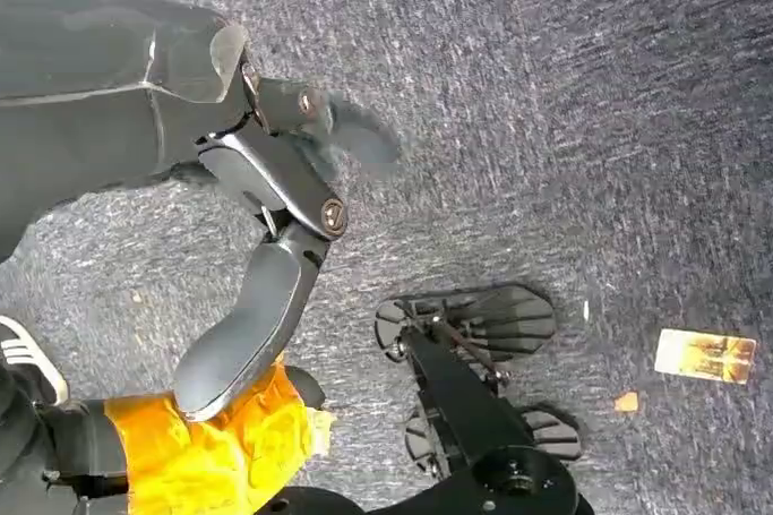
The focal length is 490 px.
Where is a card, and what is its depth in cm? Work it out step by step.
Location: (703, 357)
Edge pixels: (702, 378), (708, 333)
Span in pixels = sqrt((708 - 702)^2 + (378 - 333)^2) = 45 px
Real span ≈ 5.3 cm
Distance from the camera = focal length * real span / span in pixels = 490 * 5.3 / 45 = 57.7 cm
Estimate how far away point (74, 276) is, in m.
0.993
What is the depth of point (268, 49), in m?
0.671
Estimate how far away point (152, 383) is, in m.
0.967
